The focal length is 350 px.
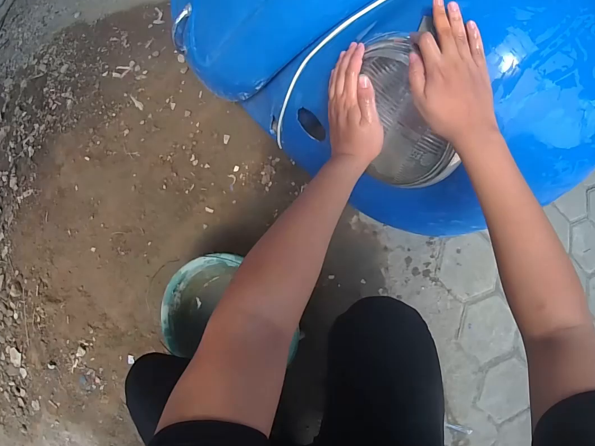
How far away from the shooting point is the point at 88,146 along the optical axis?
102.3 cm

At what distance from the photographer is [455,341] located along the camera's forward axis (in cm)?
84.2

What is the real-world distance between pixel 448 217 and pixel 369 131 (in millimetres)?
242

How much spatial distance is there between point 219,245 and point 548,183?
2.722 ft

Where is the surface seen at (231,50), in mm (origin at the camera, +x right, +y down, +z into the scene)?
(-140, -323, 597)

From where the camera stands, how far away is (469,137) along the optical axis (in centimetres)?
33.4

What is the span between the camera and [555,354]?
0.843 feet

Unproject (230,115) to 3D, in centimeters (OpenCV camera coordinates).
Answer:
(-22.7, -34.1, 107.2)

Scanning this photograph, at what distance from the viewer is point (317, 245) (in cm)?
39.4

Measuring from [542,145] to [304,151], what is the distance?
0.469 metres

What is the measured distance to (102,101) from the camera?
1.081 m

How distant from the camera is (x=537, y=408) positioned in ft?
0.826

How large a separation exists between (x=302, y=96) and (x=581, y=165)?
501 mm

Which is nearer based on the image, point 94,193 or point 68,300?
point 68,300

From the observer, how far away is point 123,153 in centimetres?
102.5

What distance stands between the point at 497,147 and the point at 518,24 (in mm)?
185

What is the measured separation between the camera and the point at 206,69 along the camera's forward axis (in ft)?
2.246

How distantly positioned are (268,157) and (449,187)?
640 millimetres

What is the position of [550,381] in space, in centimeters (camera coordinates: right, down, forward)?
(24.1, 16.9, 25.0)
